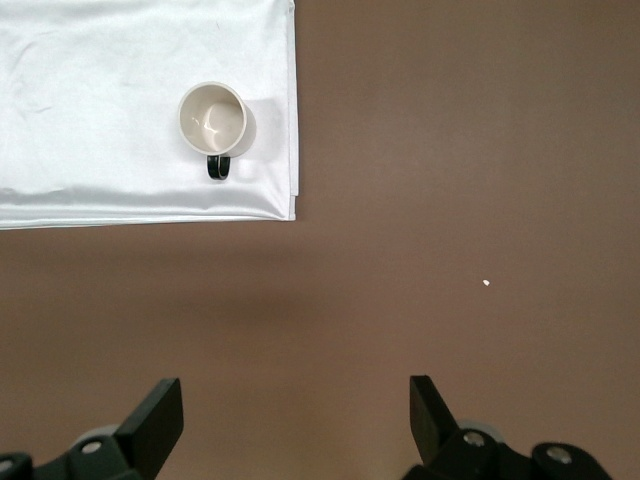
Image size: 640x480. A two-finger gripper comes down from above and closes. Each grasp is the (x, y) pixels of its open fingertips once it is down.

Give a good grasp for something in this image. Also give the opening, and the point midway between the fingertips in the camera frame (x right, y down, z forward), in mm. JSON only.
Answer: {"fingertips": [[183, 154], [206, 133]], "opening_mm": 46, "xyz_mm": [-185, -142, 560]}

